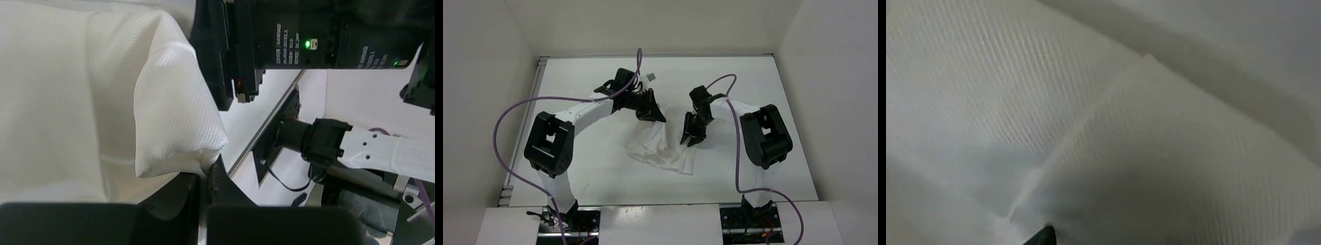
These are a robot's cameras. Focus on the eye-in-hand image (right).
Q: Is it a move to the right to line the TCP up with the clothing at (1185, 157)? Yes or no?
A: Yes
